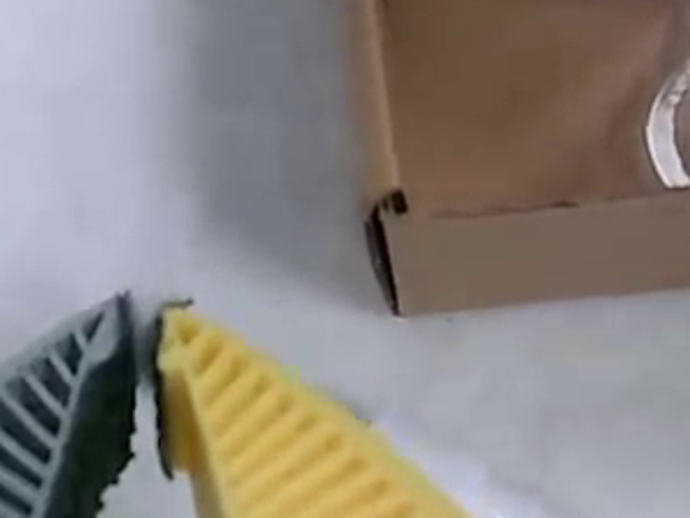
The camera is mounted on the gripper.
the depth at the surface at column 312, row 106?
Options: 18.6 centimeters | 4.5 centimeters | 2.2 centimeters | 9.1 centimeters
18.6 centimeters
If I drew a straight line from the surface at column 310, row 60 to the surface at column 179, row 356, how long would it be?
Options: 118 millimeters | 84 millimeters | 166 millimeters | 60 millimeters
84 millimeters
